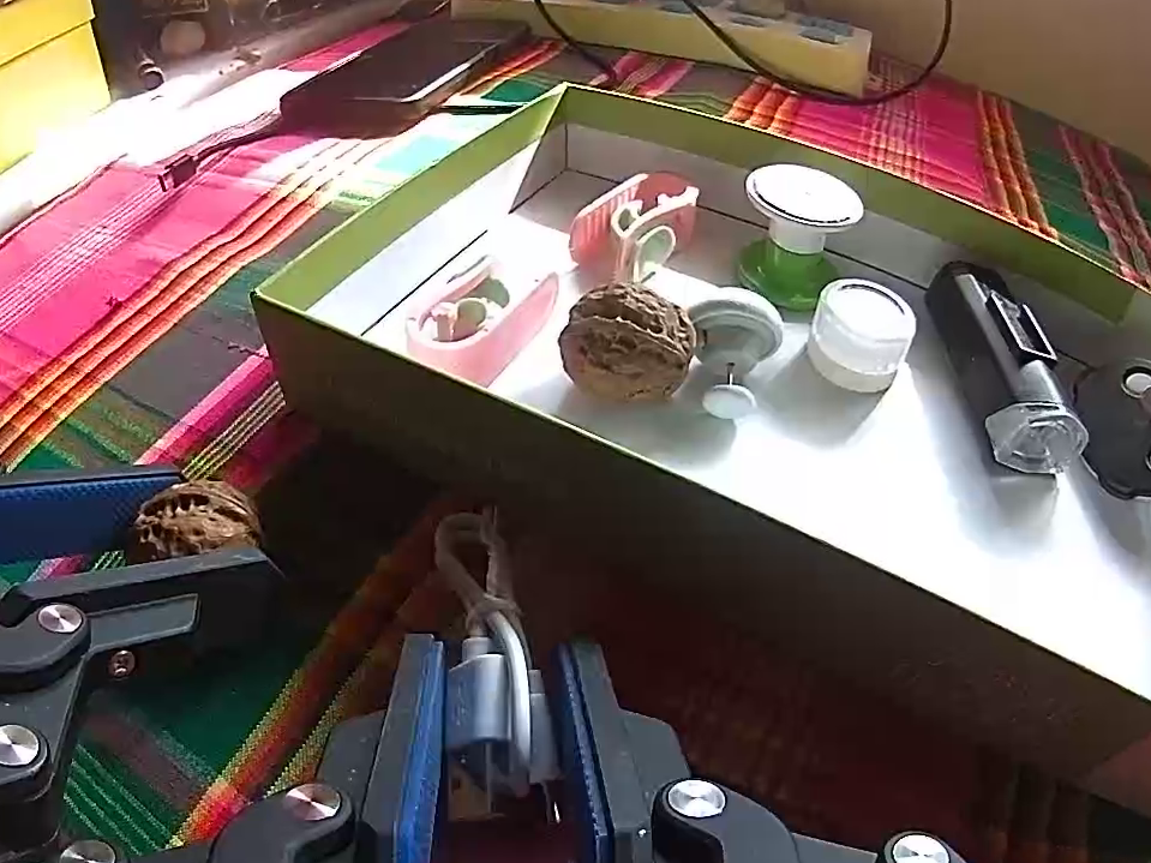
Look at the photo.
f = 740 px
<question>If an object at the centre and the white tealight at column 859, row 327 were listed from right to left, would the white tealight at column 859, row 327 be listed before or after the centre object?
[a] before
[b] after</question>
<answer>[a]</answer>
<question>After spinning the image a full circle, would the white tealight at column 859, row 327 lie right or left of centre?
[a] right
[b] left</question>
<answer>[a]</answer>
